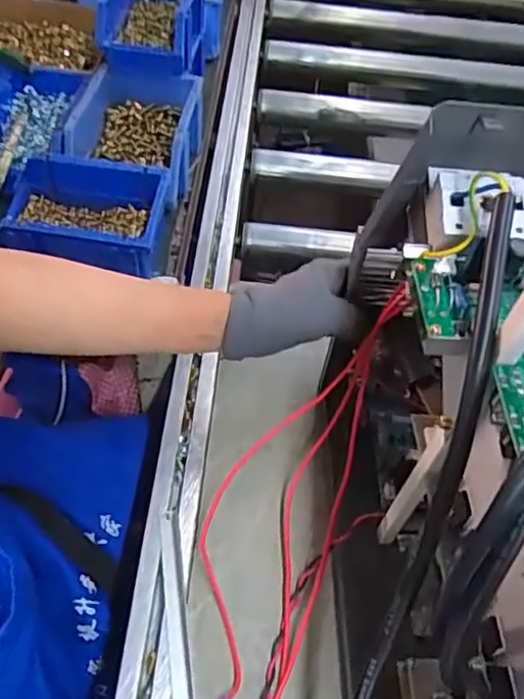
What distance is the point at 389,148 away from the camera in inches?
38.12

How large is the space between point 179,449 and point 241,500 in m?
0.078

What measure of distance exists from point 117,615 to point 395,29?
3.503 ft

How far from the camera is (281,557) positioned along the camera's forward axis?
19.29 inches

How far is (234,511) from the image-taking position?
507 millimetres

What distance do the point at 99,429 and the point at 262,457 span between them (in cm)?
22.7

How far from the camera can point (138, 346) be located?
0.465 m

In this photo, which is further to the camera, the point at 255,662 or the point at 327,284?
the point at 327,284

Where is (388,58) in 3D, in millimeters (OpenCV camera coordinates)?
(207, -475, 1045)

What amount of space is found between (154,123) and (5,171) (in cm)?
19.4

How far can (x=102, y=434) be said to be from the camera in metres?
0.666

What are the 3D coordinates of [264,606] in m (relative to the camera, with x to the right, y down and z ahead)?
(0.002, 0.195, 0.466)

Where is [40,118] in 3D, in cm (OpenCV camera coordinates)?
(-25.5, -26.5, 72.1)

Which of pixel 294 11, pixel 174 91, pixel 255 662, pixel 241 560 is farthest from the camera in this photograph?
pixel 294 11

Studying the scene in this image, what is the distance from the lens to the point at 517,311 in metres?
0.294

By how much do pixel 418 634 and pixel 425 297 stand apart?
0.264m

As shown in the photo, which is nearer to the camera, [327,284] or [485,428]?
[485,428]

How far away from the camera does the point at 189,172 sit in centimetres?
72.0

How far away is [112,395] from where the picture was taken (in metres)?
0.719

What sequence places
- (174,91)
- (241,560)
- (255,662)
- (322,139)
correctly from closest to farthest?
(255,662) < (241,560) < (174,91) < (322,139)

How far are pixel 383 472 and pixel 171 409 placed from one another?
0.642 ft

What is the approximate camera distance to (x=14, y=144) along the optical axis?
0.690 metres

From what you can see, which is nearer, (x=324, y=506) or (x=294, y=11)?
(x=324, y=506)
